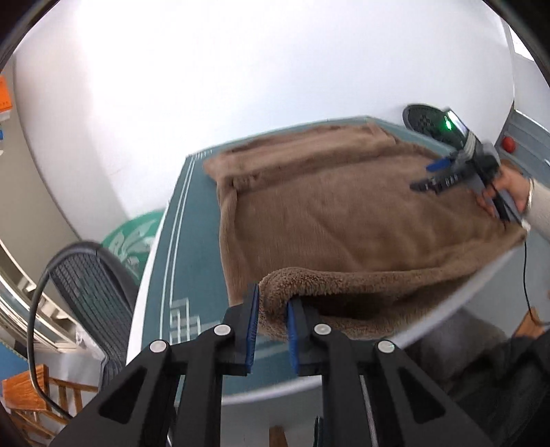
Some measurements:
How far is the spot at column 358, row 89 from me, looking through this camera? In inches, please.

26.4 in

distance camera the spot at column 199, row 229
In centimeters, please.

31.6 cm

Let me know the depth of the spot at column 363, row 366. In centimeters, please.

6.1 cm

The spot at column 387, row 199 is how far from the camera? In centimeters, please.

27.5 cm

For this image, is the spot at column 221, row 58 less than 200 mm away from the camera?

no

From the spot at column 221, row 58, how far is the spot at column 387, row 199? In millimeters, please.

678 mm

